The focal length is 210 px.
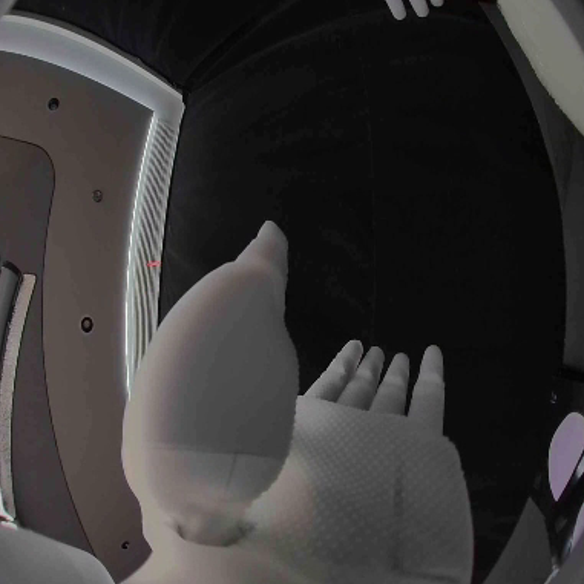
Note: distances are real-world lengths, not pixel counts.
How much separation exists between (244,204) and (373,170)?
50.4 centimetres

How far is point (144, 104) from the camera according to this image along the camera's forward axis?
940mm

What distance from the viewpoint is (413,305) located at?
0.524 m

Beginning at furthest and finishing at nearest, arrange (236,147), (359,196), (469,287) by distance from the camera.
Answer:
(236,147), (359,196), (469,287)

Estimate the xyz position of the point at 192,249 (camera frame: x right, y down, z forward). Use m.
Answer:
(-0.510, -0.178, 1.001)

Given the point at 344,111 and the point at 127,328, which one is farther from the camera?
the point at 127,328

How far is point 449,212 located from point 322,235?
15.14 inches

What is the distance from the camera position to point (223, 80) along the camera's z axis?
930 mm

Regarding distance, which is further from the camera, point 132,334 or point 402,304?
point 132,334

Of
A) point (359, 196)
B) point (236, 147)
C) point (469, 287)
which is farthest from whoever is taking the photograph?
point (236, 147)

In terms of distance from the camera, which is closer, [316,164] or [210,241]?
[316,164]

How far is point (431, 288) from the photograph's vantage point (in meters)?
0.498

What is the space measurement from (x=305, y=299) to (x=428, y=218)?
0.422m

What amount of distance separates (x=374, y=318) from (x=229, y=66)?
50.53 inches

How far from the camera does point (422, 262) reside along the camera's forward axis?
20.14 inches

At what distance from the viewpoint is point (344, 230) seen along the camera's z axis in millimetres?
620

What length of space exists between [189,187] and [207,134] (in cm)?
26.0

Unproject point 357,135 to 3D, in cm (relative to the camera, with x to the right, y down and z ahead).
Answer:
(21.3, -40.0, 58.8)

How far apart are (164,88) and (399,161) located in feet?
4.891

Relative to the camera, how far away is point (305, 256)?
2.244 feet

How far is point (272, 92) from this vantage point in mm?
754

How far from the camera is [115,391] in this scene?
980mm

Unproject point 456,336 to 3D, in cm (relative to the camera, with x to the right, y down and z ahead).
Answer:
(43.9, 9.3, 46.0)
